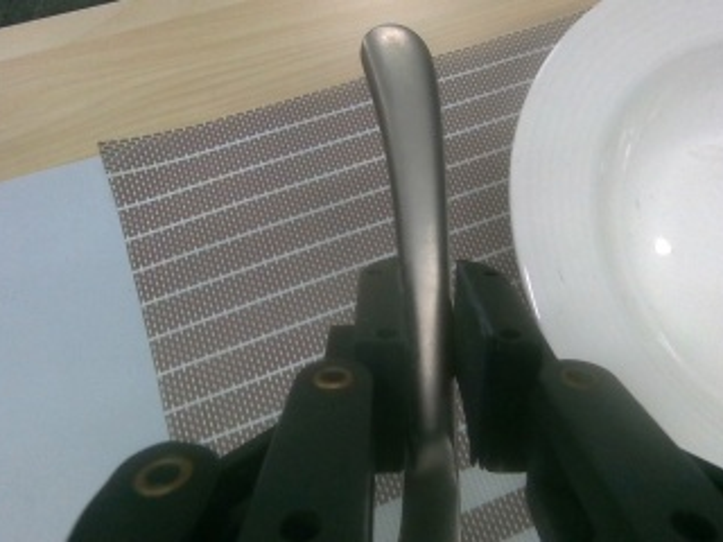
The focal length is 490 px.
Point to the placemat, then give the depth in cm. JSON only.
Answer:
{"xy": [265, 247], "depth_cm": 17.5}

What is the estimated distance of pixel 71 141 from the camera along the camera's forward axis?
0.700 feet

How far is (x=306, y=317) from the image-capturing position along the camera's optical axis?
167 mm

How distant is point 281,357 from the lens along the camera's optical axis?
163 mm

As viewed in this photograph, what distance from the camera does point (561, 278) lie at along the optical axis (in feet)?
0.449

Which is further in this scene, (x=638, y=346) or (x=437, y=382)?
(x=638, y=346)

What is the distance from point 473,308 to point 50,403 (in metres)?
0.145

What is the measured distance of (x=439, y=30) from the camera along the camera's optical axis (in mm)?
225

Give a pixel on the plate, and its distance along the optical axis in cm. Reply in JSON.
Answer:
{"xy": [717, 226], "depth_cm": 16.8}

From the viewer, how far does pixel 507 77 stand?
0.196 meters

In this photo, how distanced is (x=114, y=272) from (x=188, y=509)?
0.138 metres

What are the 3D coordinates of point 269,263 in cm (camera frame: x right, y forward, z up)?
(-3.2, 17.3, 0.3)

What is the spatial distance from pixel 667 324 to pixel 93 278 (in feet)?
0.638

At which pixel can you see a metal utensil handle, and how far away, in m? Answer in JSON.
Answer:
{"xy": [407, 170], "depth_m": 0.097}

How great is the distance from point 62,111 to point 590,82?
0.216m

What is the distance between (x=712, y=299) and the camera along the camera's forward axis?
16.1 cm

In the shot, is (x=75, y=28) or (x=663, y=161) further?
(x=75, y=28)

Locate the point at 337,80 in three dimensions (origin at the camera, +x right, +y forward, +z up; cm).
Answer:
(-1.0, 21.9, 8.5)

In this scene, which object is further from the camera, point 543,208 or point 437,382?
point 543,208

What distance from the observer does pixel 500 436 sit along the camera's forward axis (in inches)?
3.01
